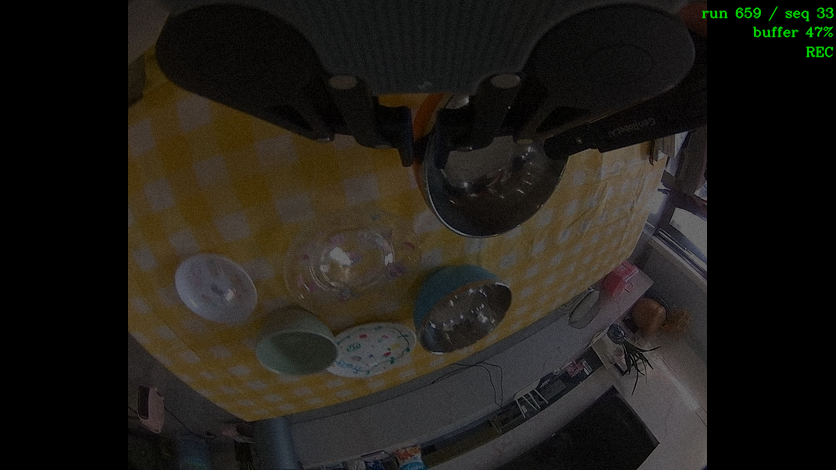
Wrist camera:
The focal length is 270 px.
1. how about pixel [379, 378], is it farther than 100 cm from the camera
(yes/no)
No.
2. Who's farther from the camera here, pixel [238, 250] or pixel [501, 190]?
The more distant is pixel [238, 250].
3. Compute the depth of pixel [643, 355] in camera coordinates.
The depth is 147.9 cm.
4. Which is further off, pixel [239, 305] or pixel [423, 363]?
It's pixel [423, 363].
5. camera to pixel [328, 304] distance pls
30.2 cm, roughly.
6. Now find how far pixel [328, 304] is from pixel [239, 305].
About 10.6 cm, straight-line.
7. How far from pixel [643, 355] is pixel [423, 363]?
215.5 cm or so.
